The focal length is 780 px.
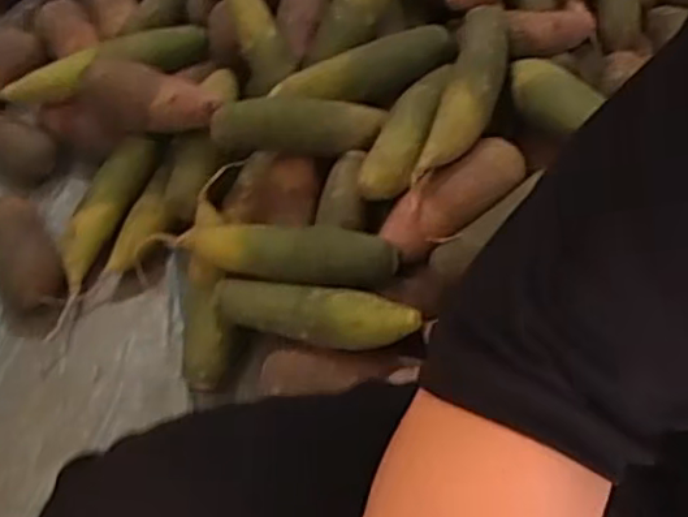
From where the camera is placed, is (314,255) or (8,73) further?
(8,73)

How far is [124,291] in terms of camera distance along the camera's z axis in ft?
2.784

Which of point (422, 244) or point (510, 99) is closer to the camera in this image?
point (422, 244)

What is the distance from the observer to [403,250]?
0.761m

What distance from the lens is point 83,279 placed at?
86.1cm

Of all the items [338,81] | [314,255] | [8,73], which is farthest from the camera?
[8,73]

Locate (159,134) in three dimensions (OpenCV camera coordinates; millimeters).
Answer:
(-209, -139, 870)

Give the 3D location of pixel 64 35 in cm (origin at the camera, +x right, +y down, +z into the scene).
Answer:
(-36.9, -29.3, 100.7)

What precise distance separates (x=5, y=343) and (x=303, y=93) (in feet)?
1.360

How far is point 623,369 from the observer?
0.237m

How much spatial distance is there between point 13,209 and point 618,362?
0.746m

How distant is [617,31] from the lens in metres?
1.003

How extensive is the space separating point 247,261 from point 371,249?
0.121 metres

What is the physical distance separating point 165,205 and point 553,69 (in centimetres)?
43.6

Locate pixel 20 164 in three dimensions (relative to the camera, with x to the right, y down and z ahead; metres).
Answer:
(-0.398, -0.115, 0.936)

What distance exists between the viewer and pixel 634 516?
0.338m

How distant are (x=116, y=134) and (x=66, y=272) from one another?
16.9 centimetres

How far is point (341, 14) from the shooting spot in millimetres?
860

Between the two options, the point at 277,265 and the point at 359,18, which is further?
the point at 359,18

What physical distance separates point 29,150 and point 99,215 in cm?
16.4

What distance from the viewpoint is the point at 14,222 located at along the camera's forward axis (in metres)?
0.831

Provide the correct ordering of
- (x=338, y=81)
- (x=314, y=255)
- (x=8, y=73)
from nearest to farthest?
(x=314, y=255), (x=338, y=81), (x=8, y=73)

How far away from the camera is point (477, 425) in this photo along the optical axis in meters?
0.240
